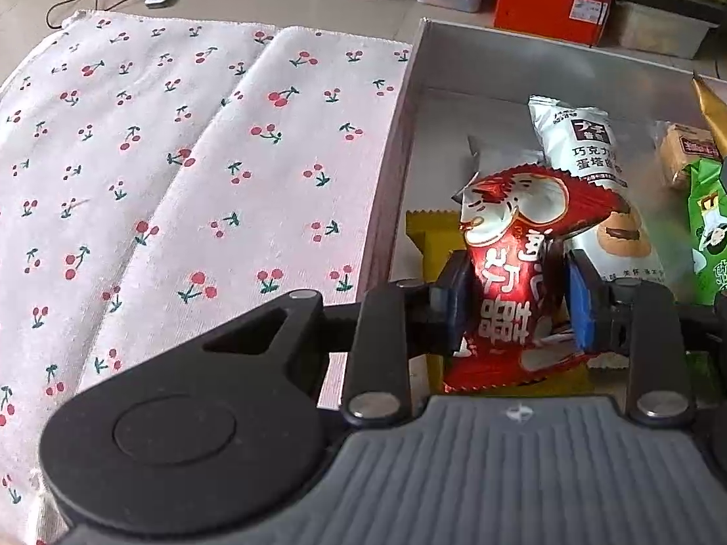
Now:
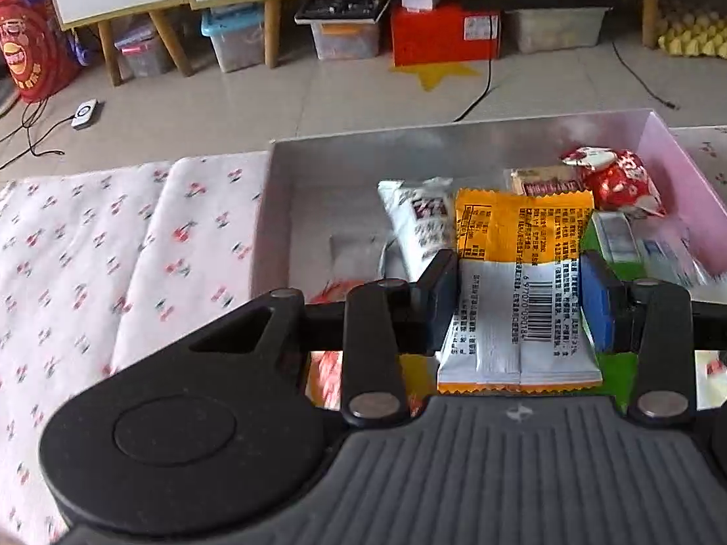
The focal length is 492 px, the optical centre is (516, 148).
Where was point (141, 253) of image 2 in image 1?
[222, 108]
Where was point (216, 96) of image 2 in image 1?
[302, 11]
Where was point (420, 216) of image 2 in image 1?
[582, 137]
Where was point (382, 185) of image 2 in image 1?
[534, 100]
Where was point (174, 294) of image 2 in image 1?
[255, 159]
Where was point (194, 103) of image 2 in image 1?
[279, 11]
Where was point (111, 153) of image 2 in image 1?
hidden
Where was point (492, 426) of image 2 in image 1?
on the gripper
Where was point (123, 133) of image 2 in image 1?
hidden
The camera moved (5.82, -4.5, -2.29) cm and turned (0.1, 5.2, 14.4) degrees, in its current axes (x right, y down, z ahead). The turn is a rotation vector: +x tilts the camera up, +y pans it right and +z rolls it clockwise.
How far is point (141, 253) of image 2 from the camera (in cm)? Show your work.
Match in image 1: (222, 108)
Lens distortion: too large to triangulate
Depth by eye: about 23.9 cm
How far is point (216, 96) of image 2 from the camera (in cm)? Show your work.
Match in image 1: (302, 11)
Lens distortion: too large to triangulate
Depth by eye: about 89.9 cm
